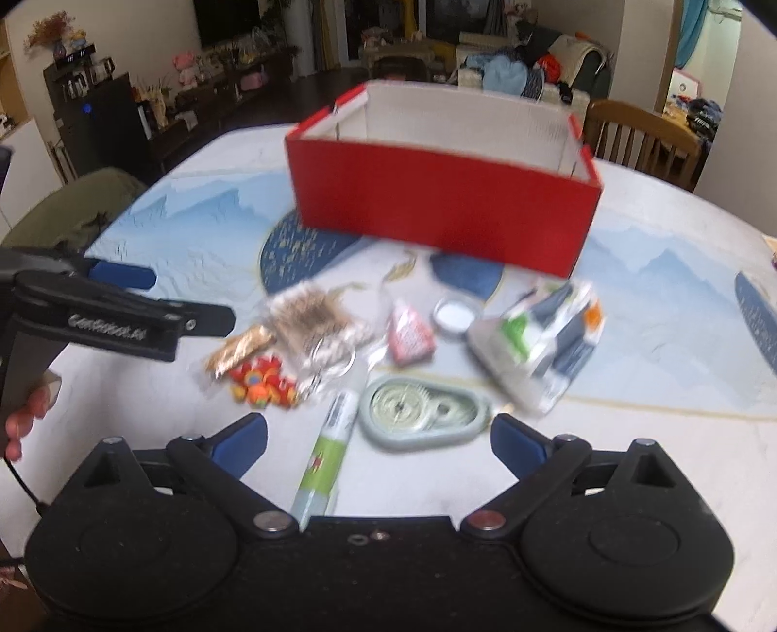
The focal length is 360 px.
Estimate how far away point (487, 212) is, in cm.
28.6
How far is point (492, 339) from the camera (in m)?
0.233
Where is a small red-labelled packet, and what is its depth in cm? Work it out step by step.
Position in the image: (410, 336)
Edge pixels: (387, 336), (430, 327)
Apparent size = sqrt((430 - 387)**2 + (336 - 327)**2) = 44 px
Physical size ~ 3.1 cm
Depth = focal length * physical size / apparent size = 360 * 3.1 / 44 = 25.4 cm
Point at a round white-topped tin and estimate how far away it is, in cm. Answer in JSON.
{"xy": [454, 314], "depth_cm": 29.1}
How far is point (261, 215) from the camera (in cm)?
39.5
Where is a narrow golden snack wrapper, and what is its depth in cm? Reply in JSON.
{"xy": [237, 352], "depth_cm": 25.8}
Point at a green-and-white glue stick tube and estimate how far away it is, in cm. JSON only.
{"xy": [322, 459], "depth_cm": 20.3}
